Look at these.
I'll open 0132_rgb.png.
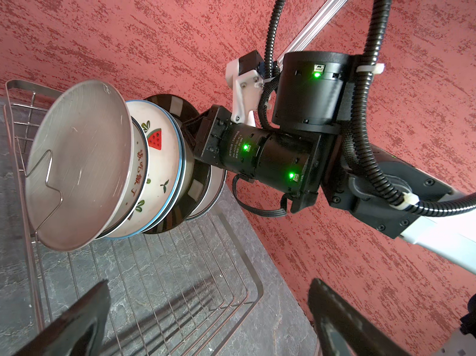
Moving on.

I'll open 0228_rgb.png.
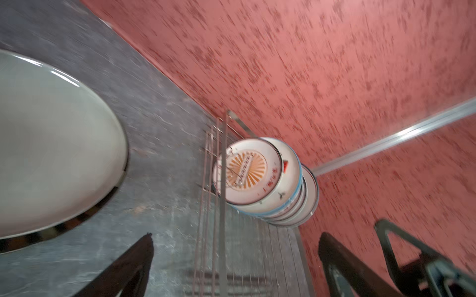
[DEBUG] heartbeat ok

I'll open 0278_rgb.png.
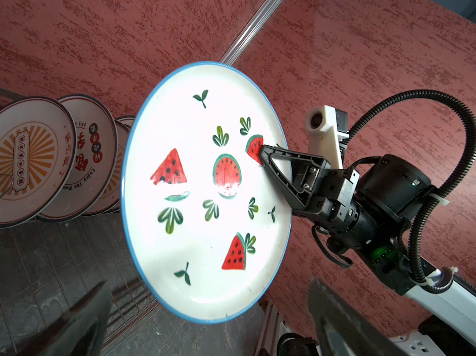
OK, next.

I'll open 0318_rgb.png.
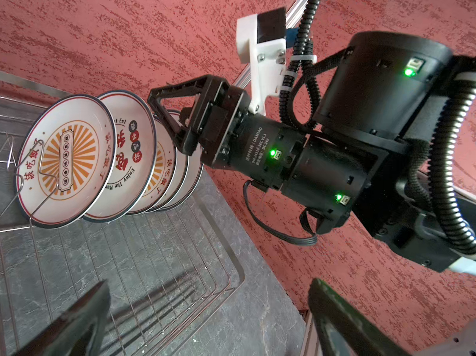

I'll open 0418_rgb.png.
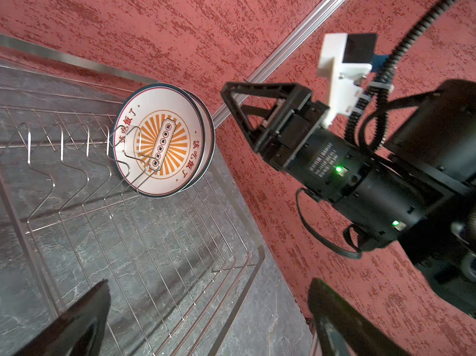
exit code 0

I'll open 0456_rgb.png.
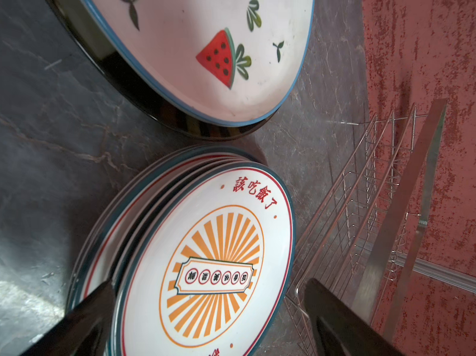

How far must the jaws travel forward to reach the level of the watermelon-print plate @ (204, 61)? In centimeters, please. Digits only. 8.2
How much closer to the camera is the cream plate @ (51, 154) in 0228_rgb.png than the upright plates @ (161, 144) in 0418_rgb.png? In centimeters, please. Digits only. 14.8
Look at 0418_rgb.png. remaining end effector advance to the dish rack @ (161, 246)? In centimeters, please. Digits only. 21.2
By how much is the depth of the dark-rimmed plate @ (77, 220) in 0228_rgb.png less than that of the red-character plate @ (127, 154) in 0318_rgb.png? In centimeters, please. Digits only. 12.5
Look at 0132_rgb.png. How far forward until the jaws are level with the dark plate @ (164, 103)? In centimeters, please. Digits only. 29.2
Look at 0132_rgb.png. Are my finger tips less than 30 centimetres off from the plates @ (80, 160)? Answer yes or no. Yes.
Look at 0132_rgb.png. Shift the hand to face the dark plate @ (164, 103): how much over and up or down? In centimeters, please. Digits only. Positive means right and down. (-7.1, -4.0)
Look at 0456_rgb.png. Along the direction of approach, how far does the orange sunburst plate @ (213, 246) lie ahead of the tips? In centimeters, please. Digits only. 6.1
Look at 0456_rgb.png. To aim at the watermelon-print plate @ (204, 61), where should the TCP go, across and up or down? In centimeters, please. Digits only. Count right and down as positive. (-0.1, -9.2)
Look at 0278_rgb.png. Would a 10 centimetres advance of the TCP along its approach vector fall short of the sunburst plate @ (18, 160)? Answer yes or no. Yes.
